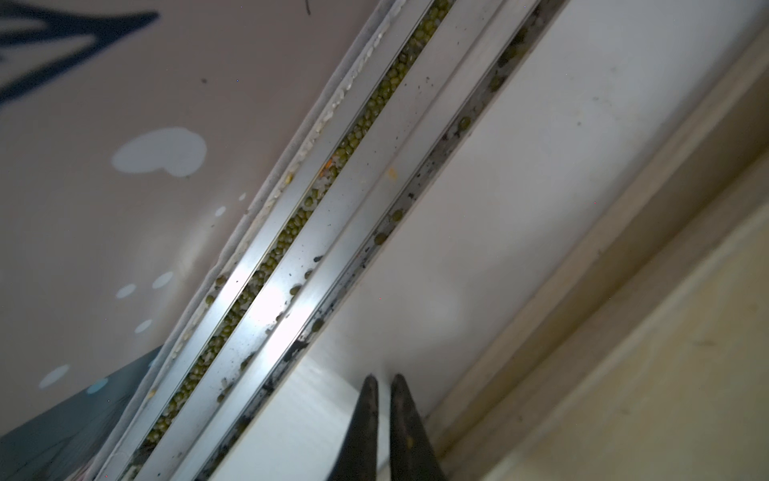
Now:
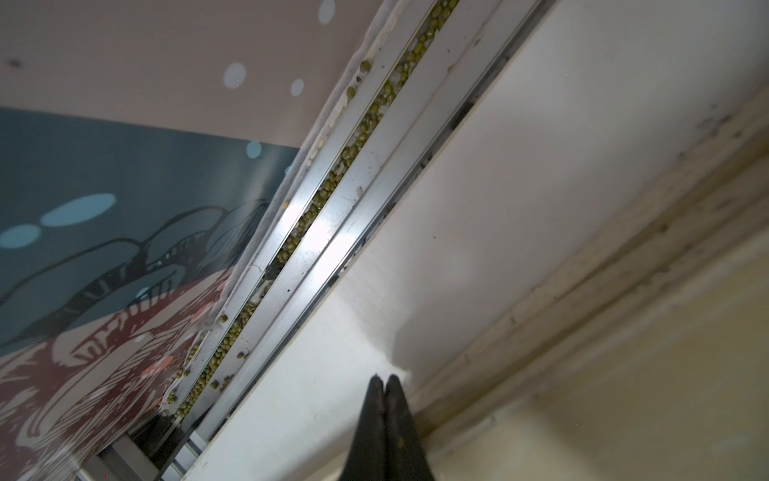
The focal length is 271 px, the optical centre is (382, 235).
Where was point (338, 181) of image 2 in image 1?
[207, 366]
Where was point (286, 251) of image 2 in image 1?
[157, 432]
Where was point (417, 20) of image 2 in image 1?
[263, 248]
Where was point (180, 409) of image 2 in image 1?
out of view
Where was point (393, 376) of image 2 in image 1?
on the gripper
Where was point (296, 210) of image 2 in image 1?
[164, 396]
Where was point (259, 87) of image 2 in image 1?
[90, 359]
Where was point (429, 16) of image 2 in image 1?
[273, 246]
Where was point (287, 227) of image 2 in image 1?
[156, 412]
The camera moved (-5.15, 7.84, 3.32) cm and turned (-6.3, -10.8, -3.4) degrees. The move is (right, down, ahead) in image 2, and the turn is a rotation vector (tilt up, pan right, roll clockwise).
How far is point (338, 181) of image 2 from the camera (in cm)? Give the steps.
Match in image 1: (207, 366)
Lens distortion: small, but non-square pixels can throw off triangulation
Depth ≈ 15.5 cm
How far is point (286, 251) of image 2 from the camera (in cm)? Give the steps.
Match in image 1: (157, 432)
Lens distortion: small, but non-square pixels can throw off triangulation
Depth ≈ 17.3 cm
